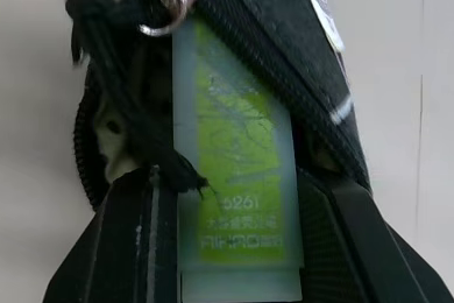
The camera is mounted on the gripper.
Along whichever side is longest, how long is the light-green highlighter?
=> around 0.047 m
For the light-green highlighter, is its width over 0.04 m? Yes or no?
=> no
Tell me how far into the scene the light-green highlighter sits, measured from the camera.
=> around 0.085 m
